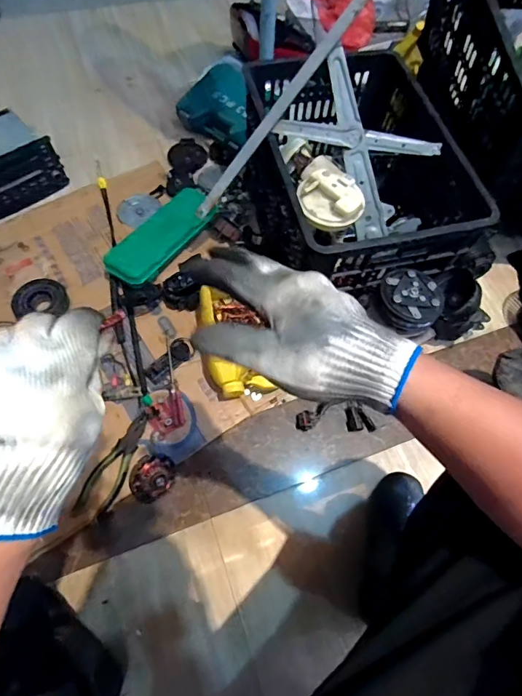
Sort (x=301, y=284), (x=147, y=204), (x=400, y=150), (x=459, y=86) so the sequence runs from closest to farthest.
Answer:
1. (x=301, y=284)
2. (x=400, y=150)
3. (x=459, y=86)
4. (x=147, y=204)

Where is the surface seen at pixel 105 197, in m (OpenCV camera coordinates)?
(-0.376, -0.365, 1.019)

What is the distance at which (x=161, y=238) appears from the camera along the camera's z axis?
90.0 centimetres

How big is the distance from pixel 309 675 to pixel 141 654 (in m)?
0.26

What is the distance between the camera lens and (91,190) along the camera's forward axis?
1020 mm

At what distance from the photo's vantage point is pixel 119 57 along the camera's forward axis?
128.8 centimetres

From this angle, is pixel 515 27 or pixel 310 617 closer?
pixel 310 617

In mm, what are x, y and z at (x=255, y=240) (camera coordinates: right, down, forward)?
(-11, -253, 982)

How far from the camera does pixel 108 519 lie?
73.2 cm

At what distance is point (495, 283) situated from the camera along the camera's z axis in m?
0.99

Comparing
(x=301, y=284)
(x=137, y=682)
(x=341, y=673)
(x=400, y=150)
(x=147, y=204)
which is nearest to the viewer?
(x=301, y=284)

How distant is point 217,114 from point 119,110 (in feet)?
1.02

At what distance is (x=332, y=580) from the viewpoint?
702mm

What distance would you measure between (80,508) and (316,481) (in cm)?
41.4

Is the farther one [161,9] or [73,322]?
[161,9]

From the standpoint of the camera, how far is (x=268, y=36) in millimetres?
1042

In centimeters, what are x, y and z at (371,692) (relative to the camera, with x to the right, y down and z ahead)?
(8.7, 26.9, 33.4)

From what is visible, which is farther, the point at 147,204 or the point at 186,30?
the point at 186,30

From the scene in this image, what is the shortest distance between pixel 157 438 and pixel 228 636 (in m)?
0.34

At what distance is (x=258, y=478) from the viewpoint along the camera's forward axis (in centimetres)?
78.2

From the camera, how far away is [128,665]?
0.65m

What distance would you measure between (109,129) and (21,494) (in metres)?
1.18

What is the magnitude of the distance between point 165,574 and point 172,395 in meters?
0.30
